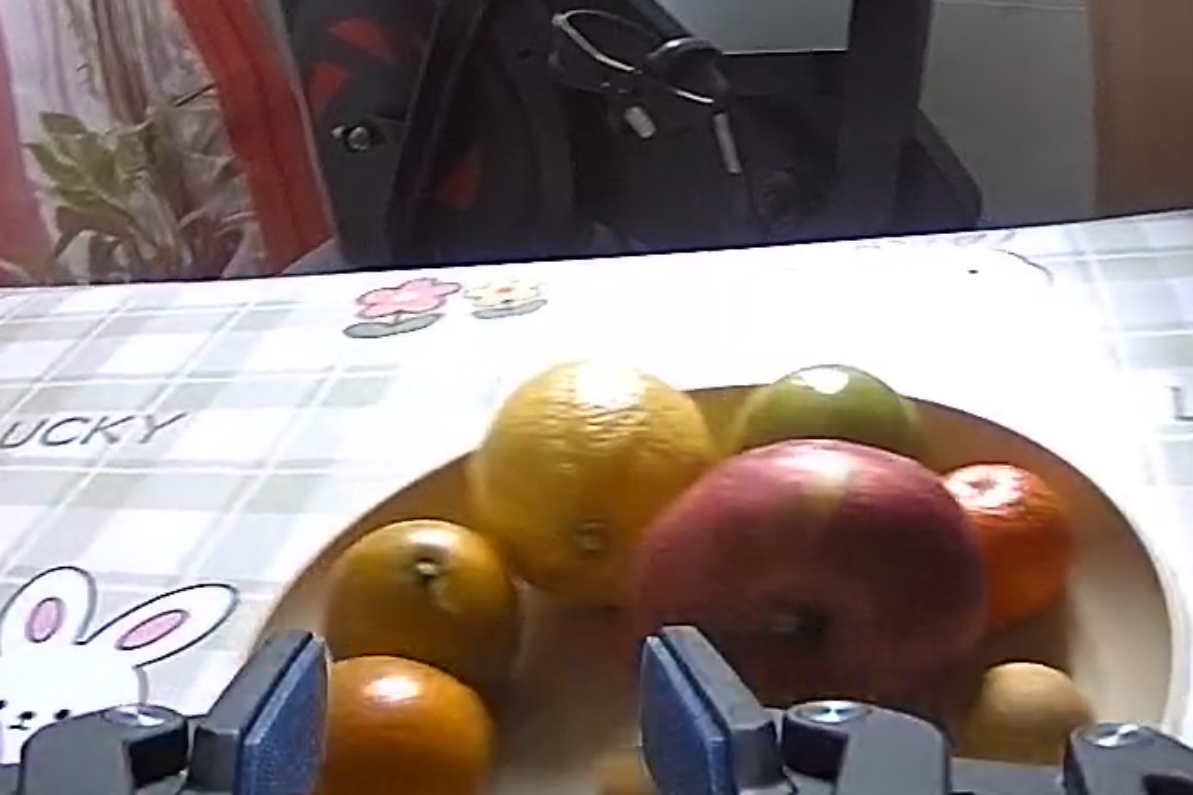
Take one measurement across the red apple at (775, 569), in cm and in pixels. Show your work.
Actual size: about 6.5 cm
Edges: (636, 552), (988, 595)
Apparent size = sqrt((988 - 636)^2 + (595 - 552)^2) = 355 px
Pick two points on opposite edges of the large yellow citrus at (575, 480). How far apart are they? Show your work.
Actual size: about 5.3 cm
Edges: (515, 568), (648, 376)
Apparent size = sqrt((648 - 515)^2 + (568 - 376)^2) = 234 px
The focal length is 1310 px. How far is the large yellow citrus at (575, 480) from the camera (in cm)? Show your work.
Distance = focal length * actual size / apparent size = 1310 * 5.3 / 234 = 29.7 cm
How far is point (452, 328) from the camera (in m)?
0.472
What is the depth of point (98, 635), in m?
0.338
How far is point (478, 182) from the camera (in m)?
1.343
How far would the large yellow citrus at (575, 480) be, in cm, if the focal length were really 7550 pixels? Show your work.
Distance = focal length * actual size / apparent size = 7550 * 5.3 / 234 = 171.0 cm
